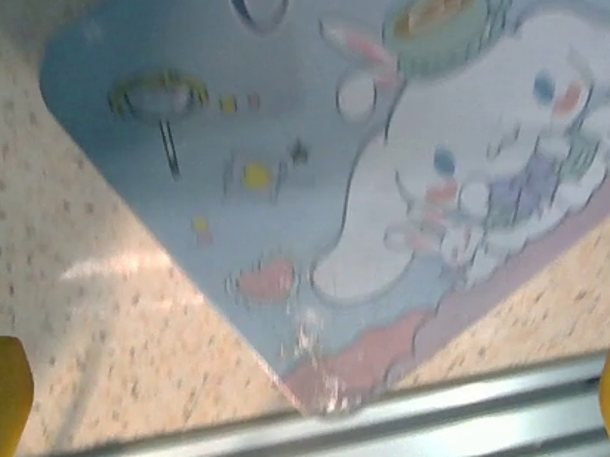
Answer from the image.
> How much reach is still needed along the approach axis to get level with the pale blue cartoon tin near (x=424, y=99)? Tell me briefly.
Around 0.074 m to go.
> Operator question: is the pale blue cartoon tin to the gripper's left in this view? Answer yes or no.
no
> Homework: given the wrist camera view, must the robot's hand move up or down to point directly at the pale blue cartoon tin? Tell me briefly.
Up.
